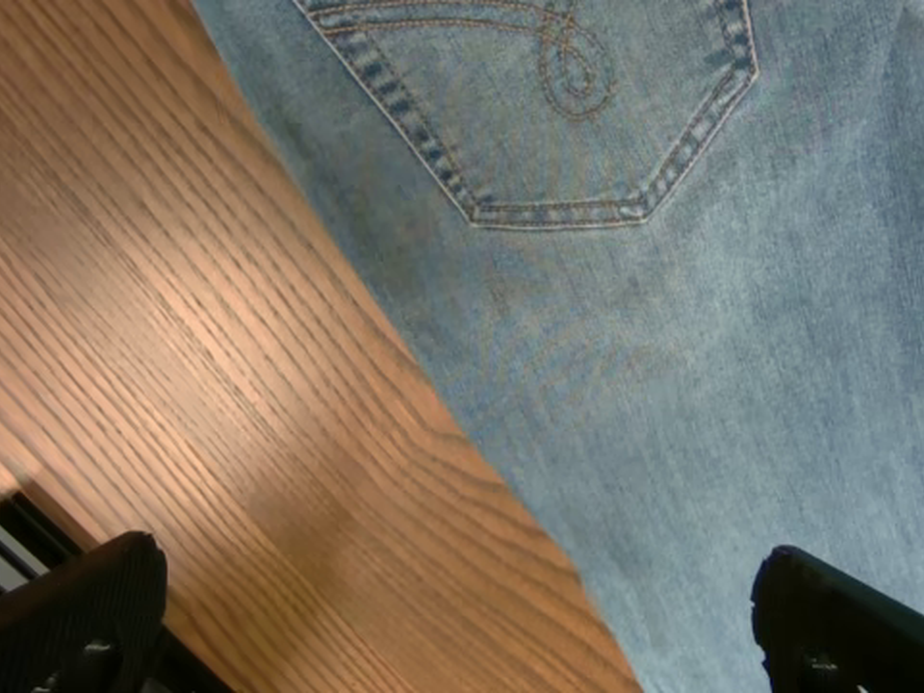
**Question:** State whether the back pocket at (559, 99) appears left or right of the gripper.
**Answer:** Right.

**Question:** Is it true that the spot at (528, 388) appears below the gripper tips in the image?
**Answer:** No.

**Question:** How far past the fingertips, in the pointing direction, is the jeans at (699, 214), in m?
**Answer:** 0.169 metres along the approach axis.

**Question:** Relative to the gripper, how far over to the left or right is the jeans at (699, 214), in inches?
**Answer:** Around 3.6 inches to the right.

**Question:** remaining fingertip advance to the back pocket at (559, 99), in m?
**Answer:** Roughly 0.173 metres ahead of the tips.

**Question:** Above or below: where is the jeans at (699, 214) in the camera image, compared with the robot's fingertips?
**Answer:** In the camera image, the jeans at (699, 214) is above the robot's fingertips.

